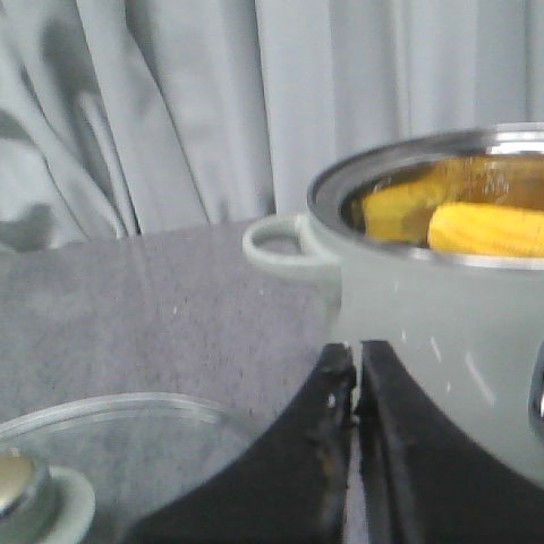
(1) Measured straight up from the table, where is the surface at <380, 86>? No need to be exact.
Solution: 14 cm.
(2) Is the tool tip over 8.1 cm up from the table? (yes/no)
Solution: Yes.
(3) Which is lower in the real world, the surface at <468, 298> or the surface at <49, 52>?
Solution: The surface at <468, 298>.
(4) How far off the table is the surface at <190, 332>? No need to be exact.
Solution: 0 cm.
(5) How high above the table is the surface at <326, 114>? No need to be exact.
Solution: 12 cm.
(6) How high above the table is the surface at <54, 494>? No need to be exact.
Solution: 4 cm.
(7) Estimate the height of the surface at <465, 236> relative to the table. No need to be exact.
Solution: 8 cm.
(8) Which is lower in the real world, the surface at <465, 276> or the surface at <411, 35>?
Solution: The surface at <465, 276>.
